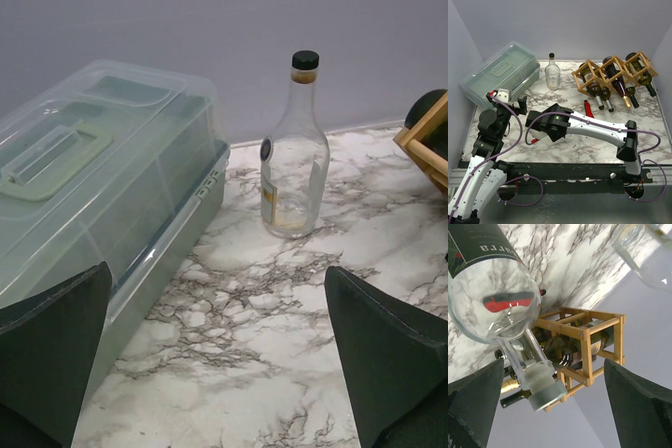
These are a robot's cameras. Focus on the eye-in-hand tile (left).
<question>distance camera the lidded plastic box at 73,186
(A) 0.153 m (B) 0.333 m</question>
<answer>B</answer>
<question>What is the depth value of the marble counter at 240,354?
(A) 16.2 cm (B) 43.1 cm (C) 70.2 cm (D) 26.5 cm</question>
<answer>B</answer>
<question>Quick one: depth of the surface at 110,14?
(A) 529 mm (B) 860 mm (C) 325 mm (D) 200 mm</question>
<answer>A</answer>
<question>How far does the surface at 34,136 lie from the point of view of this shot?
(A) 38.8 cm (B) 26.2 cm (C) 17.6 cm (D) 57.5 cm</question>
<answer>A</answer>
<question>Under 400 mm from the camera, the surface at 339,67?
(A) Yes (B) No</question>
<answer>B</answer>
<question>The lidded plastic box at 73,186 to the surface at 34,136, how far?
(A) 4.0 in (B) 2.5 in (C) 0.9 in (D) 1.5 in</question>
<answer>A</answer>
